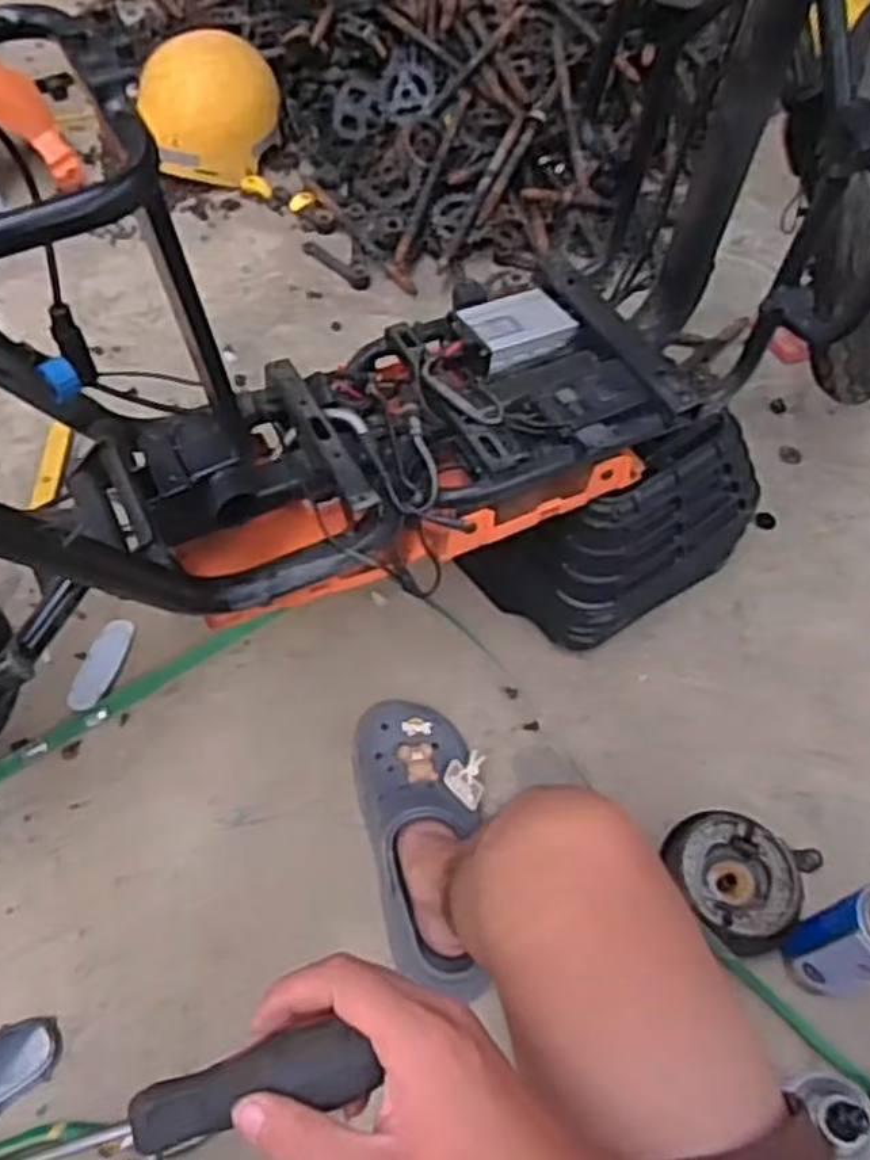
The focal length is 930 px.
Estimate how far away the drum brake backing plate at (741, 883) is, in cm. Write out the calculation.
Opposite edges: (661, 844), (801, 912)
Physical size ≈ 14.6 cm
Size in the image = √((801 − 661)² + (912 − 844)²) = 156 px
Depth = focal length × physical size / size in the image = 930 × 14.6 / 156 = 87.0 cm
